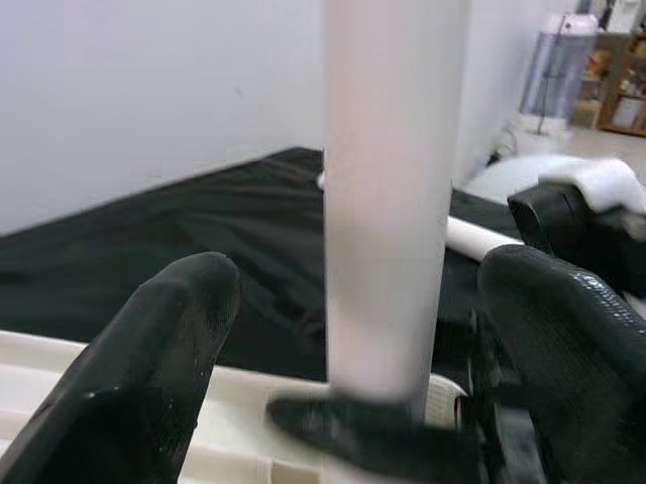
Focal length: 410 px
Does pixel (190, 287) or pixel (401, 45) sit farther from the camera? Answer in a sentence. -> Between pixel (190, 287) and pixel (401, 45), the more distant from the lens is pixel (401, 45).
Can you tell me which is farther away, pixel (75, 196) or pixel (378, 38)? Answer in a sentence. -> In terms of distance to the camera, between pixel (75, 196) and pixel (378, 38) the larger belongs to pixel (75, 196).
How much distance separates the camera from pixel (282, 313)? Answer in a sentence. -> Relative to the camera, pixel (282, 313) sits at a depth of 15.1 inches.
What's the spatial distance between pixel (514, 292) and pixel (367, 104)? Answer in a sentence. -> The straight-line distance between pixel (514, 292) and pixel (367, 104) is 2.4 inches.
